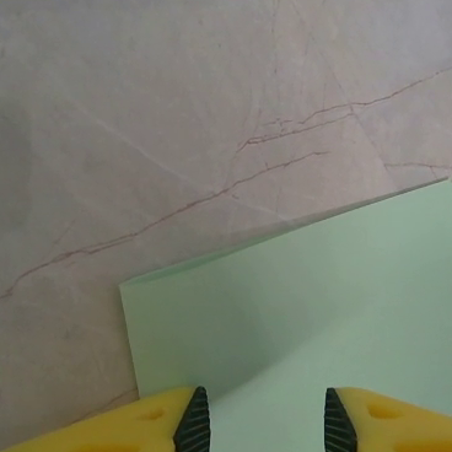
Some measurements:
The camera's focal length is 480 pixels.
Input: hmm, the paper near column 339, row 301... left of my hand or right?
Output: Right.
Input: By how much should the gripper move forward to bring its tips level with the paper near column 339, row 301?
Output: Approx. 1.0 in.
